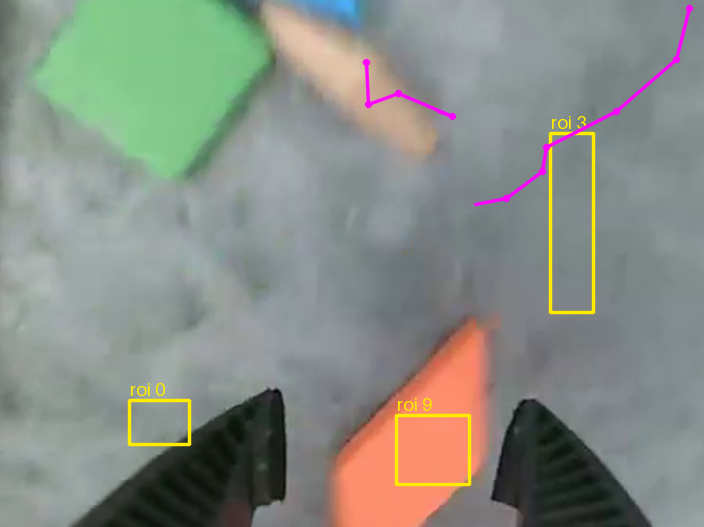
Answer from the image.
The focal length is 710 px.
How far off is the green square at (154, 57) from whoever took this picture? Approximately 14 centimetres.
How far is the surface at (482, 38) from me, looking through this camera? Approximately 16 centimetres.
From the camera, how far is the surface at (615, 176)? Approximately 17 centimetres.
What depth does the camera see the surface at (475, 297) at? Approximately 17 centimetres.
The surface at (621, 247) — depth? Approximately 18 centimetres.
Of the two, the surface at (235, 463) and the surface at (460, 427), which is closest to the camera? The surface at (235, 463).
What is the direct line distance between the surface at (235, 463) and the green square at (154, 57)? Approximately 8 centimetres.
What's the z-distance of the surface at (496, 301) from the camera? Approximately 17 centimetres.
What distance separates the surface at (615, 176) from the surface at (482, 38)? Approximately 5 centimetres.
